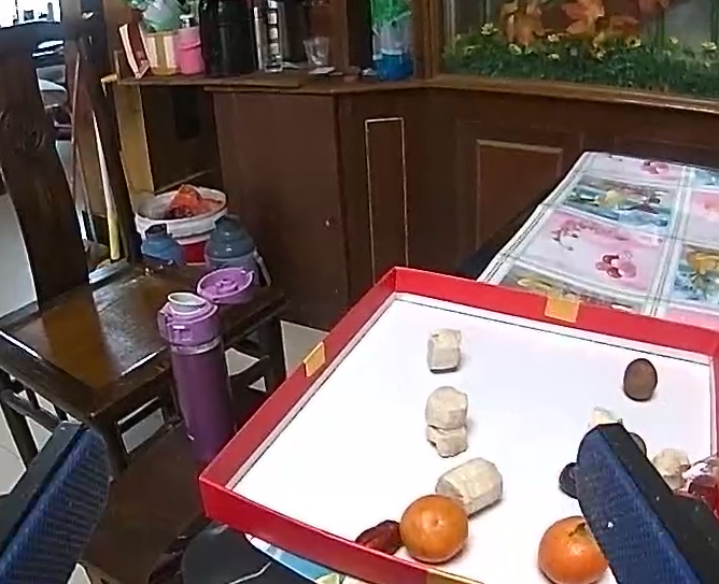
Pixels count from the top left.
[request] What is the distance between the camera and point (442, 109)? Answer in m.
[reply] 1.662
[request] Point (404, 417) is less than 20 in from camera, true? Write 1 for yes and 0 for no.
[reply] 1
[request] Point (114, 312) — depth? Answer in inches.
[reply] 43.5
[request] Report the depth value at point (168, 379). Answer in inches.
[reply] 37.4
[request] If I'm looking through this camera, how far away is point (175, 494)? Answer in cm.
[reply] 76.6
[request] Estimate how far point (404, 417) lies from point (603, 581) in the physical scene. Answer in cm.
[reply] 16.0
